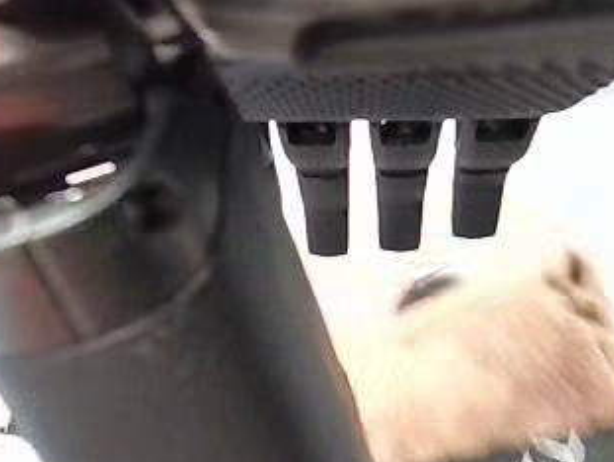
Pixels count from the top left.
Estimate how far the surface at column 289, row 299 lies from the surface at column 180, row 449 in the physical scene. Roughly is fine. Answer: 21 mm.
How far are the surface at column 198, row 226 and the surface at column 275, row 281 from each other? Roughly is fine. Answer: 14 mm.
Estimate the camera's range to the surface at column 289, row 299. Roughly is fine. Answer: 74 mm.
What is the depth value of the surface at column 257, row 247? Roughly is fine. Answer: 69 mm.
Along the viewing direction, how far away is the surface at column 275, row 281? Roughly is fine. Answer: 71 mm.
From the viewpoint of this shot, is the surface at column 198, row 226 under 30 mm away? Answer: No.
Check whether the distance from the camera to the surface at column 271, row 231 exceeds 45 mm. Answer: Yes.
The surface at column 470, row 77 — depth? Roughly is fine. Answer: 68 mm.
